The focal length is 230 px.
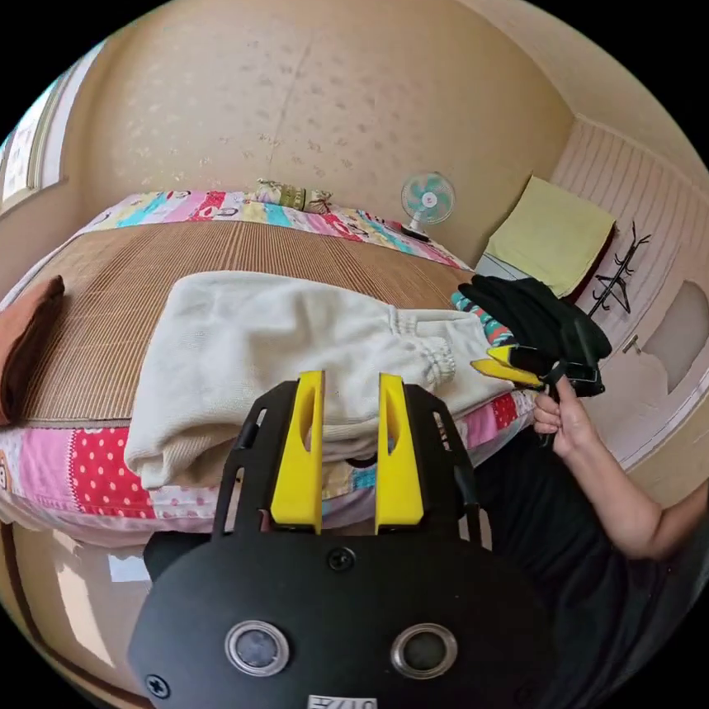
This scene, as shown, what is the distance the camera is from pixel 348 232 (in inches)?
40.49

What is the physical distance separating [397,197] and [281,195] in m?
0.843

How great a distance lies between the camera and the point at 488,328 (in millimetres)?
547

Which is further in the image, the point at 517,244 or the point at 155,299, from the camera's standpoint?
the point at 517,244

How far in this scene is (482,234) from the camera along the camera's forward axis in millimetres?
1843

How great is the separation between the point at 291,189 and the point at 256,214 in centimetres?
42.6

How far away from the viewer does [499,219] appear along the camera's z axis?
68.84 inches

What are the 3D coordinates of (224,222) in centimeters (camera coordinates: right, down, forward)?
(-45.7, -48.4, 68.8)

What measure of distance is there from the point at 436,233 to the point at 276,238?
1547 mm

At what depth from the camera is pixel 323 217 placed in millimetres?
1137

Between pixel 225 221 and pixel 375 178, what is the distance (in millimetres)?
1130

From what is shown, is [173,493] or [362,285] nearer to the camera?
[173,493]

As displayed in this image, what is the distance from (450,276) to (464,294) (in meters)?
0.350

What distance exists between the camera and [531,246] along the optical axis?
154.3 cm

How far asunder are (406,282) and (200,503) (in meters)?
0.736

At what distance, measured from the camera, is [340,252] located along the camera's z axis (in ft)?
2.423

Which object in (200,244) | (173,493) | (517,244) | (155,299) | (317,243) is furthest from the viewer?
(517,244)

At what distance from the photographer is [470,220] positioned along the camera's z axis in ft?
5.619

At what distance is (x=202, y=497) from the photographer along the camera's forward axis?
16.6 centimetres

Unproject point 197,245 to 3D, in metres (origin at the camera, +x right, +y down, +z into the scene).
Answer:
(-0.420, -0.306, 0.511)

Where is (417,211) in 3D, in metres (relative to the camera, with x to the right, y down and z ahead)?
(0.417, -0.962, 1.379)

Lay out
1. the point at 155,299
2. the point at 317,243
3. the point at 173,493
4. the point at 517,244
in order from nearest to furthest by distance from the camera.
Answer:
the point at 173,493, the point at 155,299, the point at 317,243, the point at 517,244

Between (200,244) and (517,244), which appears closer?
(200,244)
